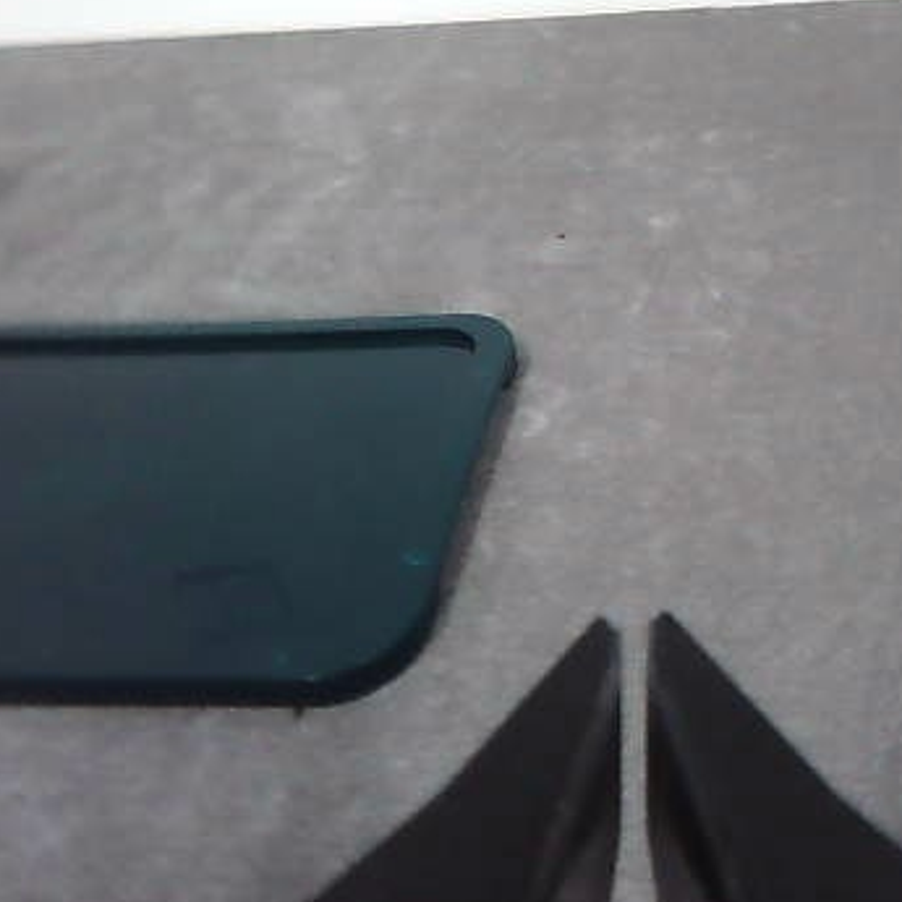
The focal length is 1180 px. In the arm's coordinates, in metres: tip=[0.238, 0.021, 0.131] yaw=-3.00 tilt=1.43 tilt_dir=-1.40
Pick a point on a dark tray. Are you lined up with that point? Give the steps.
Dark tray: at (139, 508)
Spot straight below the gripper: below the picture
Error right in the picture ≈ -0.156 m
Error up in the picture ≈ 0.180 m
Picture right, in the arm's axes = (cos(yaw), sin(yaw)) = (cos(-3.00), sin(-3.00)) = (-0.990, -0.141)
Picture up, in the arm's axes = (-sin(yaw), cos(yaw)) = (0.141, -0.990)
Move = error right · picture right + error up · picture up = -0.156 · (-0.990, -0.141) + 0.180 · (0.141, -0.990) = (0.180, -0.156) m
Target = tip + move = (0.238, 0.021) + (0.180, -0.156) = (0.418, -0.135) m
Distance to move = √(0.180² + (-0.156)²) = 0.238 m
Lined up (within 0.02 m)? 0.238 ≥ 0.02, so no
